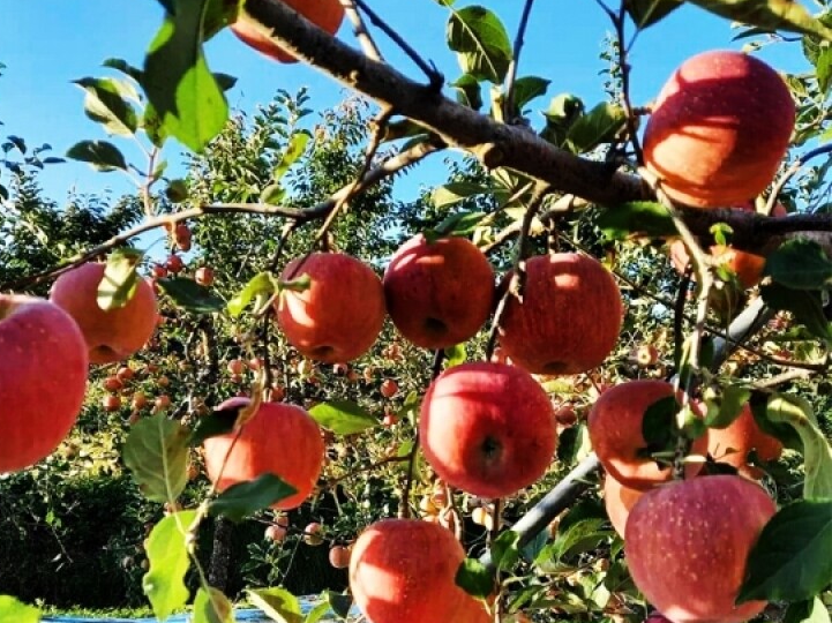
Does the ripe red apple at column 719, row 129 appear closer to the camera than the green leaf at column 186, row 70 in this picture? No
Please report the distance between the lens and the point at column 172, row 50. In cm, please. ~65.5 centimeters
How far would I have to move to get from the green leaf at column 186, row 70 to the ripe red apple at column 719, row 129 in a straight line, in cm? ~34.7 centimeters
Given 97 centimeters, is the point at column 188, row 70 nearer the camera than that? Yes
